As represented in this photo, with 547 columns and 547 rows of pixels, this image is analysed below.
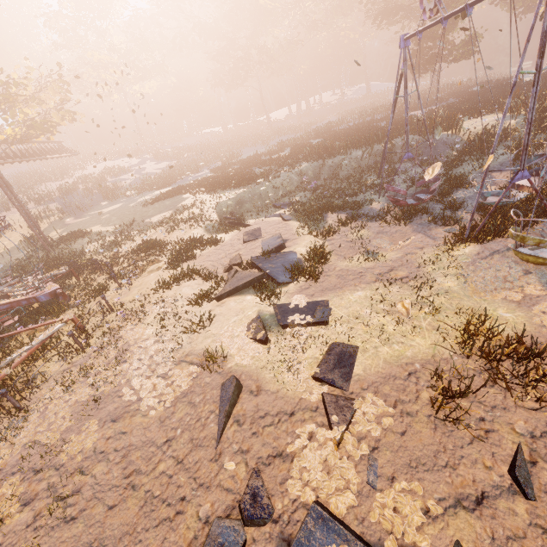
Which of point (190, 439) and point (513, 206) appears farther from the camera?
point (513, 206)

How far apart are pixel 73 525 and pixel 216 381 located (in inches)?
125

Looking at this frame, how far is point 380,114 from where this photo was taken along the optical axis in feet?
127

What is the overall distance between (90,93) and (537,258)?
7154 centimetres

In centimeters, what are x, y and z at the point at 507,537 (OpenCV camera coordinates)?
(277, 313, 327)

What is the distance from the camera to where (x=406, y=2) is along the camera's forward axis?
43352 mm

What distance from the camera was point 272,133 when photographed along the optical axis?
2054 inches

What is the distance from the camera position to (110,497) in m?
4.75

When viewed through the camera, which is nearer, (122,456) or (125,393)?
(122,456)

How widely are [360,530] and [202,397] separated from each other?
3793mm

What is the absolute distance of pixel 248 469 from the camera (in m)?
4.66

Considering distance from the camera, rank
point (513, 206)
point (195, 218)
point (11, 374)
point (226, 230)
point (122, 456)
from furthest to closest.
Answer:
point (195, 218) → point (226, 230) → point (513, 206) → point (11, 374) → point (122, 456)

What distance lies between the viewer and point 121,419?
5.98 metres

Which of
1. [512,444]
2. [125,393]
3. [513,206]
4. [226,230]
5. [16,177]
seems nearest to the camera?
[512,444]

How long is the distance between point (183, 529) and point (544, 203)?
1195 cm

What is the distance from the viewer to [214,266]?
36.6 ft

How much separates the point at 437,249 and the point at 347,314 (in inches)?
159

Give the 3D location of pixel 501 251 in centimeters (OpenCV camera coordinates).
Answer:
(649, -64, 785)

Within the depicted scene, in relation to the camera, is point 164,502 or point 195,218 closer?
point 164,502

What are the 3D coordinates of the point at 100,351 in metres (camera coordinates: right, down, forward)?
(-5.14, 2.32, 8.18)

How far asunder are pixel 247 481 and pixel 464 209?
11735mm

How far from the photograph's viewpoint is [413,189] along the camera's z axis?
13761 mm

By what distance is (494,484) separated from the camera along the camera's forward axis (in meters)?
3.70
